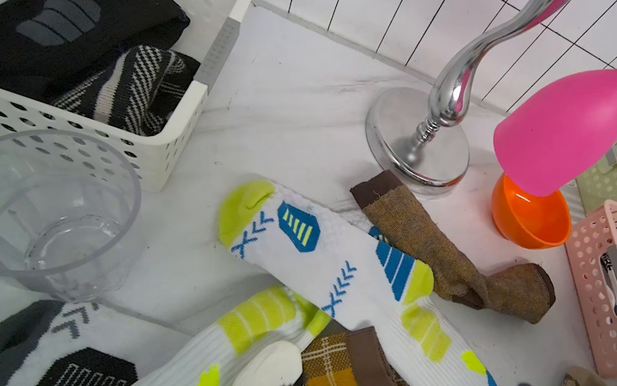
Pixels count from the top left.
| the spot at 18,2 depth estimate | 35 cm |
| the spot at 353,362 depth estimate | 29 cm |
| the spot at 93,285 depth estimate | 26 cm |
